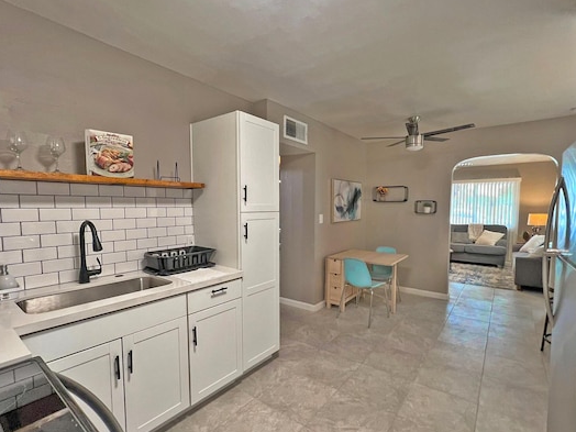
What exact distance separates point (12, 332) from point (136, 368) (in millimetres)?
630

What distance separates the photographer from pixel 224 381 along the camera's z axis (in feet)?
6.83

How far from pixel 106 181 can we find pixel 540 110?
4.09 m

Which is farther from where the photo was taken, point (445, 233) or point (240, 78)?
point (445, 233)

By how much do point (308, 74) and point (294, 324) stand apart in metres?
2.54

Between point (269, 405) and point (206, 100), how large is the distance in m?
2.44

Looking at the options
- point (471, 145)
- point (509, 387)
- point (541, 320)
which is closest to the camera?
point (509, 387)

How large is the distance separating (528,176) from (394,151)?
4.40 meters

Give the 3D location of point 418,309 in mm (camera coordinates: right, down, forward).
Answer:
(1716, 1230, 3733)

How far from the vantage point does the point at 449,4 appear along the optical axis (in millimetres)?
1571

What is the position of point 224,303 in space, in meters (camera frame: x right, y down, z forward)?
(-0.44, 0.63, 2.10)

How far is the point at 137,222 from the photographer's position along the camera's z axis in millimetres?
2213

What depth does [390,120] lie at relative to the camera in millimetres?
3628

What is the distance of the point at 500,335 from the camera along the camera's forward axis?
2.92 metres

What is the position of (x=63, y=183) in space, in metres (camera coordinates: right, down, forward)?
(-1.34, -0.19, 1.88)

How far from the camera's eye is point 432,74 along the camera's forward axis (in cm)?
237

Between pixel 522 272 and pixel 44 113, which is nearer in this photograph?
pixel 44 113

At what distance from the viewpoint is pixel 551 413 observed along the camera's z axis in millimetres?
1483

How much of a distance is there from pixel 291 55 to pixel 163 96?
3.34 ft

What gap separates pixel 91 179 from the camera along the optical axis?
1808 millimetres

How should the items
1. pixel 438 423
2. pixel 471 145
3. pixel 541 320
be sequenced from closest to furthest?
pixel 438 423, pixel 541 320, pixel 471 145

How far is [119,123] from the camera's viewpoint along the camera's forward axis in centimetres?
212

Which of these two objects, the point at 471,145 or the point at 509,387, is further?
the point at 471,145
